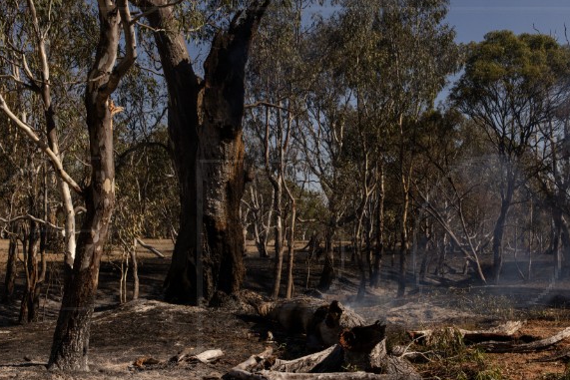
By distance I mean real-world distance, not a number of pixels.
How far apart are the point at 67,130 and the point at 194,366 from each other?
8.13 metres

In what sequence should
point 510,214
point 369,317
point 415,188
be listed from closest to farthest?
point 369,317
point 415,188
point 510,214

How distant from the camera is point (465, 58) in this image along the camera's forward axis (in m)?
22.9

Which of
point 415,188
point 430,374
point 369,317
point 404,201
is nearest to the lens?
point 430,374

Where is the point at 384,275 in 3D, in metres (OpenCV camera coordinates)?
(4.12, 3.55, 27.75)

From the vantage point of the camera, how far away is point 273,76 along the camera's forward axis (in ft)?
65.8

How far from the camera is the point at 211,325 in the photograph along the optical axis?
391 inches

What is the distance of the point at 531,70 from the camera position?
2173cm

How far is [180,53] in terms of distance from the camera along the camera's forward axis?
476 inches

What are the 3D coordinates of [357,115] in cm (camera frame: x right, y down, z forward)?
(254, -260, 2359)

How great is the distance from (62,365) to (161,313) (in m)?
3.57

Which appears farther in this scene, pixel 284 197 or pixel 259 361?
pixel 284 197

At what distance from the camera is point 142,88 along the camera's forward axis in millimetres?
19035

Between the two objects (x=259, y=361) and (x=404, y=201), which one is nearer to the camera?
(x=259, y=361)

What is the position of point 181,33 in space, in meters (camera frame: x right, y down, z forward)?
(-1.80, -2.71, 11.79)

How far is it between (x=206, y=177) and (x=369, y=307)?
20.2 ft

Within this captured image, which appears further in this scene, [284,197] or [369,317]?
[284,197]

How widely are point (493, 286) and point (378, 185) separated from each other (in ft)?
18.6

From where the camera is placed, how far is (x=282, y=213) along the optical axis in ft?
69.7

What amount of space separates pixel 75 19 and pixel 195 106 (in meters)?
3.86

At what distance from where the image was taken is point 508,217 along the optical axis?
127ft

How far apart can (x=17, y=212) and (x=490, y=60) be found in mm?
15641

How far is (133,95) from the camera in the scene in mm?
18968
